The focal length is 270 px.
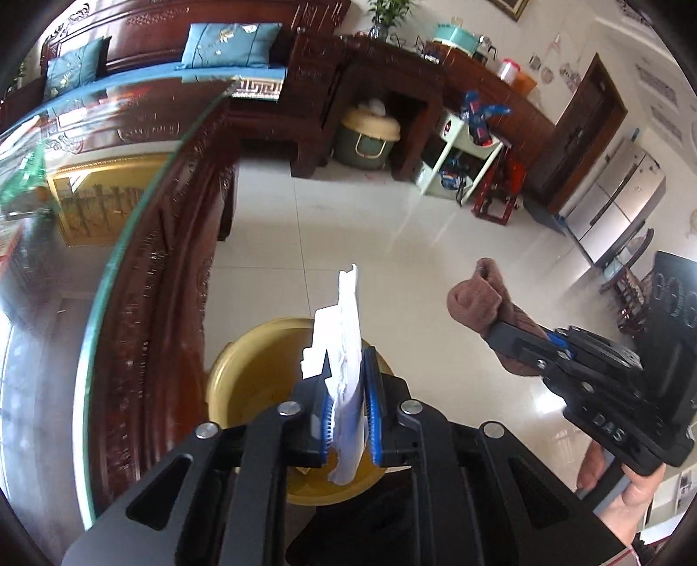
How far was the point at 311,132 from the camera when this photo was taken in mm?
967

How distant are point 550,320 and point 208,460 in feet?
5.441

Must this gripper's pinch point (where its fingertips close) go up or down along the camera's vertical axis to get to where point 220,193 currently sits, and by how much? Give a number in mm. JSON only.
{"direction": "up", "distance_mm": 239}

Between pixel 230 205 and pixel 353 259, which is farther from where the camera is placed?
pixel 353 259

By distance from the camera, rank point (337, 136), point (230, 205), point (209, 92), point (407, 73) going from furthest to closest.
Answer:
point (337, 136) → point (407, 73) → point (230, 205) → point (209, 92)

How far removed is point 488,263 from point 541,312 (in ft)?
4.783

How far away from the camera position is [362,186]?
1264 millimetres

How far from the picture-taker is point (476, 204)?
1.533m

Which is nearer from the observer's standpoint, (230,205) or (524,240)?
(230,205)

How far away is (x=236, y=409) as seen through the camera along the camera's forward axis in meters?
0.448

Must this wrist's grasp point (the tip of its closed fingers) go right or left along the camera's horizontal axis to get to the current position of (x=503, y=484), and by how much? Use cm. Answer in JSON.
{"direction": "right", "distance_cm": 3.7}

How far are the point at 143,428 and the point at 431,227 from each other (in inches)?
51.82

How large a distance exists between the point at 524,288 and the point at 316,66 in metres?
1.489

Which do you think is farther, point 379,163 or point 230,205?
point 379,163

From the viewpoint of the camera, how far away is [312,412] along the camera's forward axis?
3.12 inches

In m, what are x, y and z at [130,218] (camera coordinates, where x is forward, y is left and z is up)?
(0.135, 0.152, 0.050)

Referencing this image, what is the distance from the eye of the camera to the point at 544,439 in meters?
0.728

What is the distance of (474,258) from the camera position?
123.4 centimetres

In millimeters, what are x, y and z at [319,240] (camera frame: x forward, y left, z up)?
(939, 107, 179)

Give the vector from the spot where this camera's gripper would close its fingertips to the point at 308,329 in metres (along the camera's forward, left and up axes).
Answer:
(0.295, 0.066, -0.027)

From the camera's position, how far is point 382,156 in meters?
1.309

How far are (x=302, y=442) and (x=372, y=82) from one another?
1.309m

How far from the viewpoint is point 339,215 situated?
106.5 centimetres

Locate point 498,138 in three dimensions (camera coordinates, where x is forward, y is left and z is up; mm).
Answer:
(1321, -953, 983)

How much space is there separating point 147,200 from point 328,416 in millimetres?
194

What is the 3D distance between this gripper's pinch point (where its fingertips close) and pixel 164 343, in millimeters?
221

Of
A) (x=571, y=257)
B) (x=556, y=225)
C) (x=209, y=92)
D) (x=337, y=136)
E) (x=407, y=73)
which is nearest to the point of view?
(x=209, y=92)
